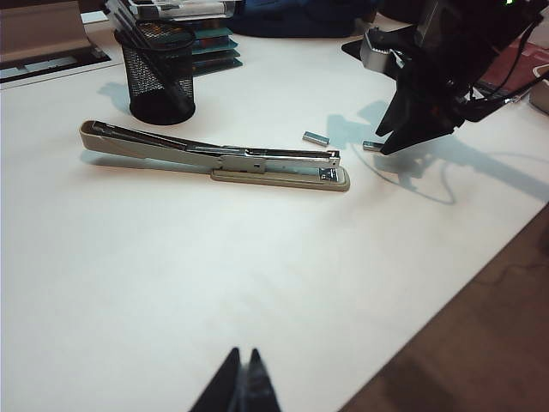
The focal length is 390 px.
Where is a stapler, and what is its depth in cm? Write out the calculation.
Pixel: (305, 169)
Endpoints: (82, 141), (346, 174)
Apparent size = sqrt((346 - 82)^2 + (174 - 141)^2) = 266 px
Actual size: about 29.0 cm
Distance from the camera = focal length * actual size / apparent size = 390 * 29.0 / 266 = 42.5 cm
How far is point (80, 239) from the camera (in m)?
0.36
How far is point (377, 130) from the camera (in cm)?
51.6
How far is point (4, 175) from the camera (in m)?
0.40
